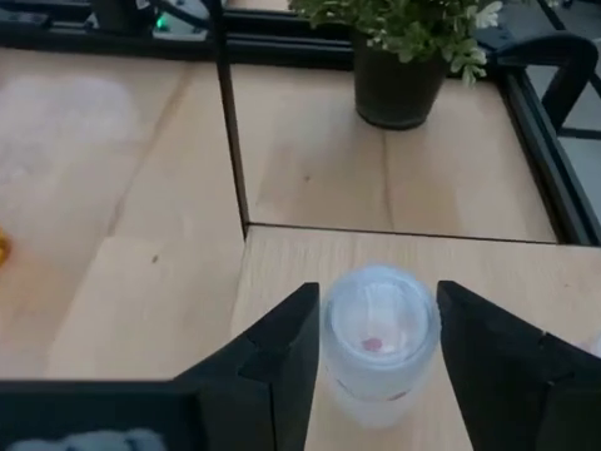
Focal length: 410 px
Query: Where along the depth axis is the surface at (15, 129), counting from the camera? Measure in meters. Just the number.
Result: 0.336
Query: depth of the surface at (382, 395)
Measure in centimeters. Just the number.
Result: 10.9
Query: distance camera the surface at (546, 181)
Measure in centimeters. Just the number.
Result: 28.3
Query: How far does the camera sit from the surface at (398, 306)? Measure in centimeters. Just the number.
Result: 10.8
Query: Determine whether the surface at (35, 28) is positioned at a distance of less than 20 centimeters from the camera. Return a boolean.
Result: False
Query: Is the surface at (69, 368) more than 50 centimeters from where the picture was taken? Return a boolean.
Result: False
